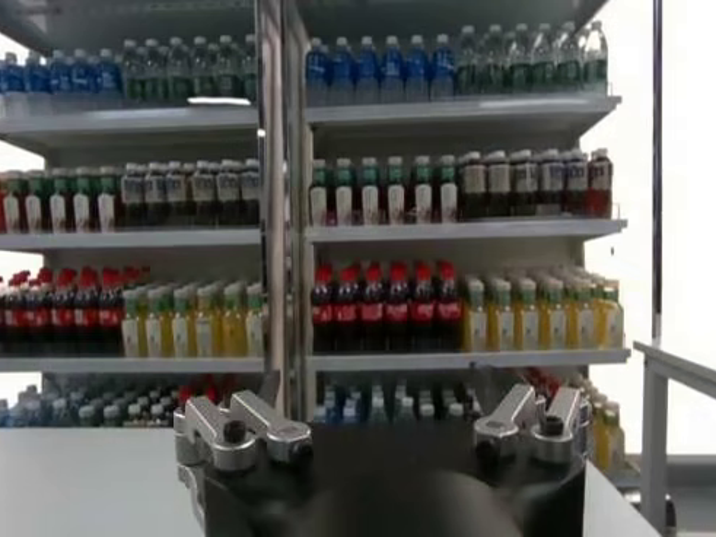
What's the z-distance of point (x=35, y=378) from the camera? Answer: around 6.5 ft
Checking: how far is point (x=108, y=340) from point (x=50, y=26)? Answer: around 3.5 ft
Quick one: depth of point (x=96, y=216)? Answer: around 4.7 ft
